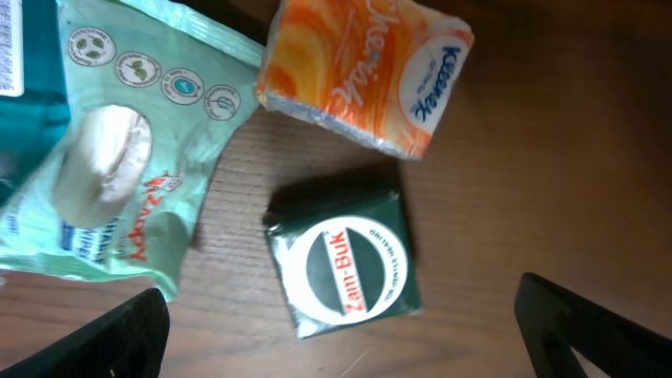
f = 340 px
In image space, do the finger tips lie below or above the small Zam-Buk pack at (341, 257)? below
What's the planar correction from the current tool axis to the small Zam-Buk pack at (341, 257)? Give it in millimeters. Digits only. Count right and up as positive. [4, -20]
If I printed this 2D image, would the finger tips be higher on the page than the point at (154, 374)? yes
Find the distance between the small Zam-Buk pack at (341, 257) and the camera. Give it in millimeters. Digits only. 152
